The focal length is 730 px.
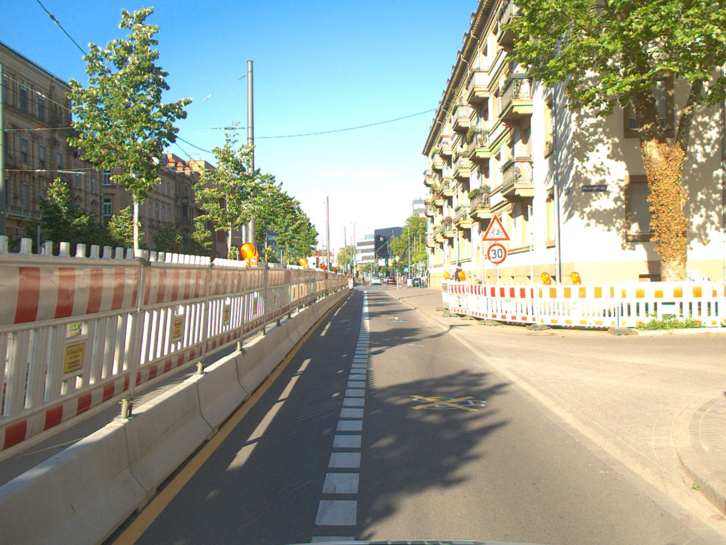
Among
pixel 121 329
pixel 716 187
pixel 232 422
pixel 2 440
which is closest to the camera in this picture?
pixel 2 440

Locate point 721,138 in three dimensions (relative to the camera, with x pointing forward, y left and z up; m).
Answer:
(23.25, -11.57, 4.11)

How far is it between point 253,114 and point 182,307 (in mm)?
24777

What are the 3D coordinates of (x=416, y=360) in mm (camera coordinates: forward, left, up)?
(13250, -965, -1517)

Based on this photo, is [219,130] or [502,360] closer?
[502,360]

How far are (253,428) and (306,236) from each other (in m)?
47.4

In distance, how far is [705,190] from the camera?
23256mm

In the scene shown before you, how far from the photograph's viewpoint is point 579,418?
7.81 metres

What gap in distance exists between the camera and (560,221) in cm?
2519

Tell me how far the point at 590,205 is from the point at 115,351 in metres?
20.9

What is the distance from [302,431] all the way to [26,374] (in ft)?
13.3

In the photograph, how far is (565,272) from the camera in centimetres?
2449

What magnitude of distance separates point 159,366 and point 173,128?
10.8 m

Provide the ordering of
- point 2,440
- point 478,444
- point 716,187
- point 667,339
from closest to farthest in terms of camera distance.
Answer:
point 2,440 → point 478,444 → point 667,339 → point 716,187

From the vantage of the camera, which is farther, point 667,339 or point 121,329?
point 667,339

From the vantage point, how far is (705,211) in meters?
23.3

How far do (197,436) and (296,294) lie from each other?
11.0 meters

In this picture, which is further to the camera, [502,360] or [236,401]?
[502,360]

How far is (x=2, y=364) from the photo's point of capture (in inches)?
127

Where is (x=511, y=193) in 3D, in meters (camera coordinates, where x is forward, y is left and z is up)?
(30.48, -6.21, 3.14)

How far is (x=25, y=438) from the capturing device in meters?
3.48

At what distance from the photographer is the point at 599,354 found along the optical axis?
1292 centimetres

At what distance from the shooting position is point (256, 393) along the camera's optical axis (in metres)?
9.39
